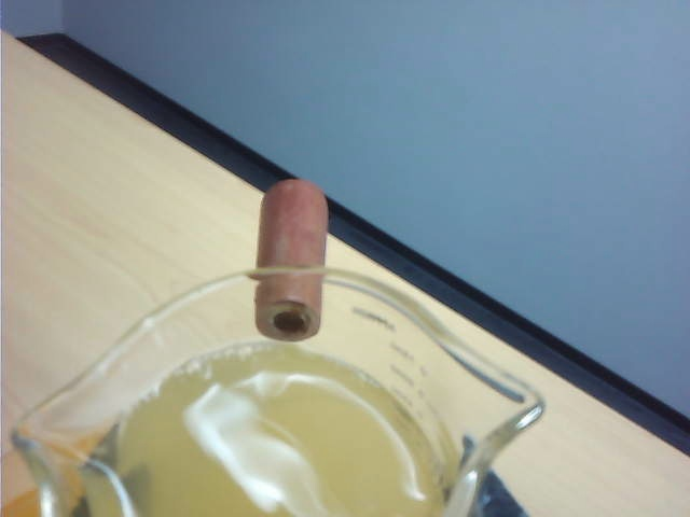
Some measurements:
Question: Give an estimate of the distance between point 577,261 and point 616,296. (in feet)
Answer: 0.6 ft

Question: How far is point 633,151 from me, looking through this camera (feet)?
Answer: 4.6 ft

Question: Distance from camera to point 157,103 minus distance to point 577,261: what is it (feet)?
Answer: 1.4 ft

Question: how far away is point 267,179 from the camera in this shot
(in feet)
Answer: 6.4 ft

